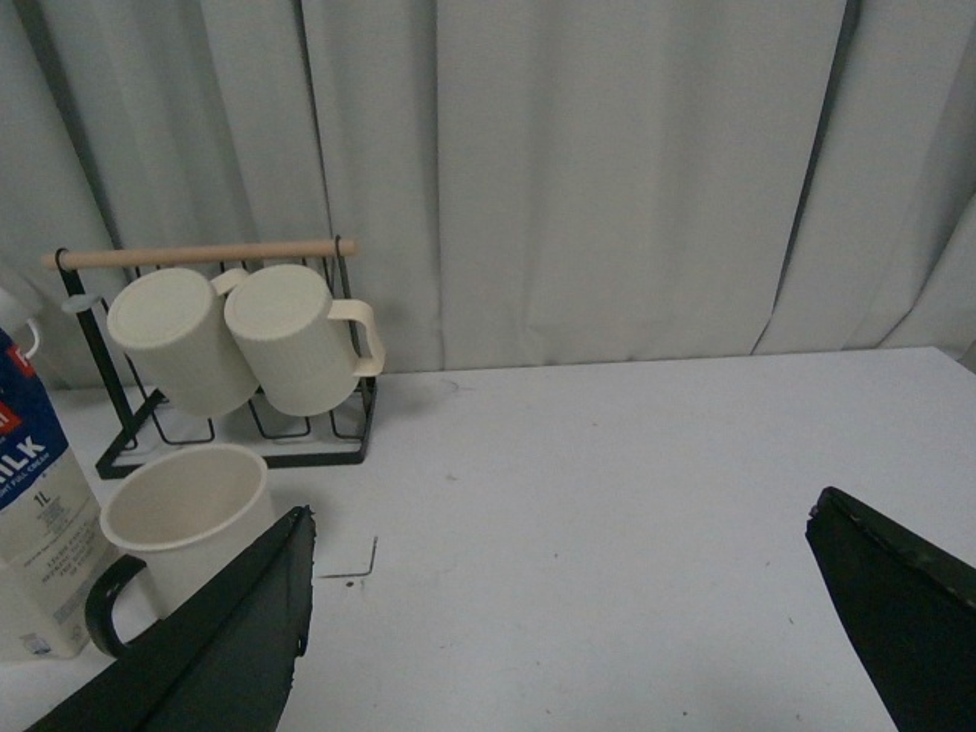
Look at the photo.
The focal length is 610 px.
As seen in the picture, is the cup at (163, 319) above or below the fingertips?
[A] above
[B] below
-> A
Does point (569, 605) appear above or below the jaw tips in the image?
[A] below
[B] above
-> A
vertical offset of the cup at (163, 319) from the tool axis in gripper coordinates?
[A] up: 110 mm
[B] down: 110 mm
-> B
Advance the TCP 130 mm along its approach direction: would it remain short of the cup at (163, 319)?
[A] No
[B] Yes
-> B
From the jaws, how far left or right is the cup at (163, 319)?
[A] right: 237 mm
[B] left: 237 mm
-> B
